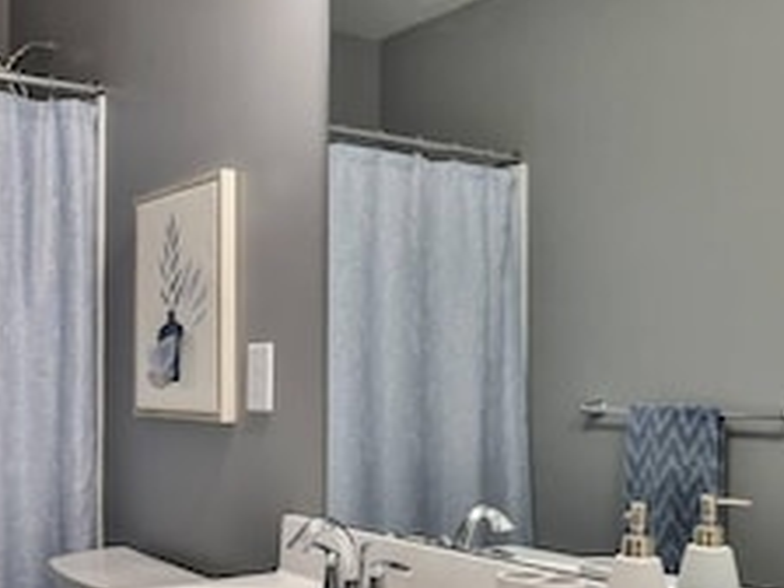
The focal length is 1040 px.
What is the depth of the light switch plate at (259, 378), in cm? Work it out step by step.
Endpoints: (260, 341), (259, 415)
True span: about 13.7 cm
Apparent span = sqrt((260 - 259)^2 + (415 - 341)^2) = 74 px
Distance = focal length * true span / apparent span = 1040 * 13.7 / 74 = 192.5 cm
